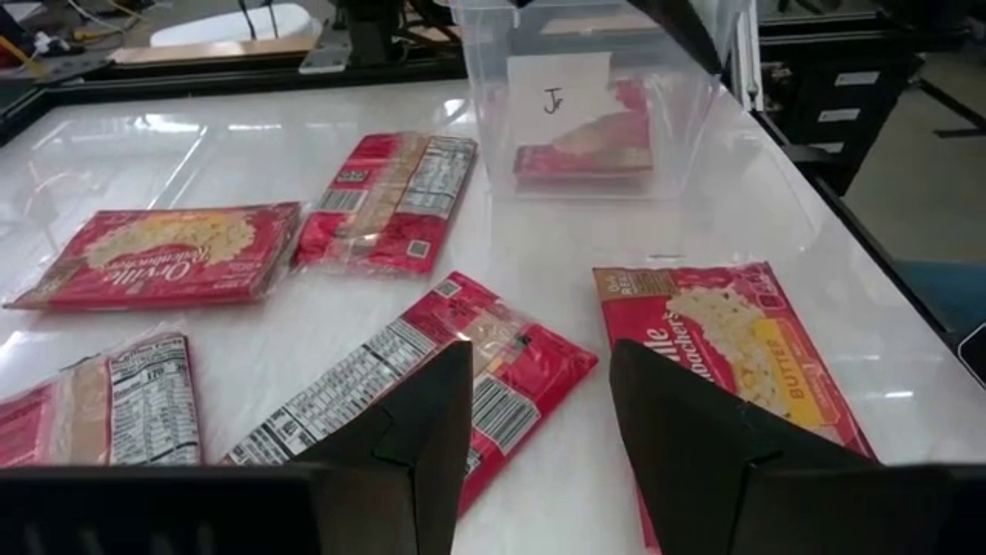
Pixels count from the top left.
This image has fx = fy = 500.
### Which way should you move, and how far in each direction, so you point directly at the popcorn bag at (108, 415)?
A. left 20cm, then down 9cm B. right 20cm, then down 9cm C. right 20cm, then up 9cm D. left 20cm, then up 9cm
A.

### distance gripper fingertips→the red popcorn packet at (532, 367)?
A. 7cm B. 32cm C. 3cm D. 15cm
D.

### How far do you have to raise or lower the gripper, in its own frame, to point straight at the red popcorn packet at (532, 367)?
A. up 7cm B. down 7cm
B.

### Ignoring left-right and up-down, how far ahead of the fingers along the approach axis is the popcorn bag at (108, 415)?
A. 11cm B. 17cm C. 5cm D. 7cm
A.

